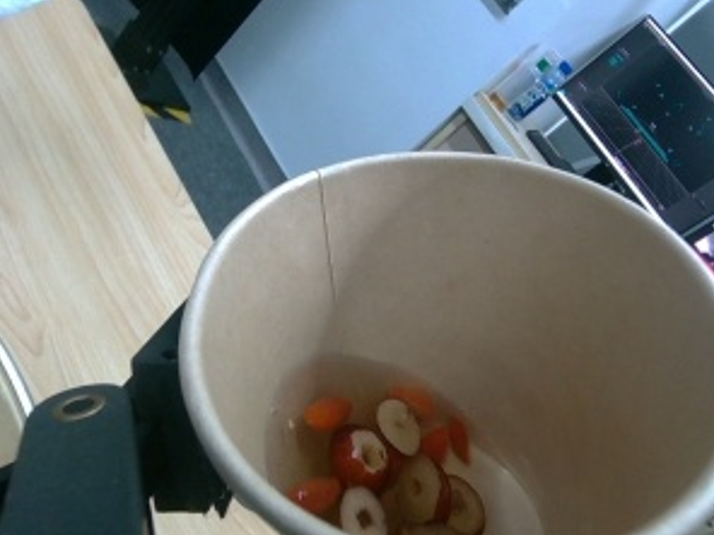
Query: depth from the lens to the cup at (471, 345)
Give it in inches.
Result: 4.9 in.
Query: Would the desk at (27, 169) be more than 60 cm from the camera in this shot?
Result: Nope.
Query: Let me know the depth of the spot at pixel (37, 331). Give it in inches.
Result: 13.7 in.
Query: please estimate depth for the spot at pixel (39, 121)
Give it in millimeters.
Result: 450 mm.
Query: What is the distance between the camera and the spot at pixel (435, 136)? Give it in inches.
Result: 58.2 in.
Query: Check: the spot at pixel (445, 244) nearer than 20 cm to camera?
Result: Yep.
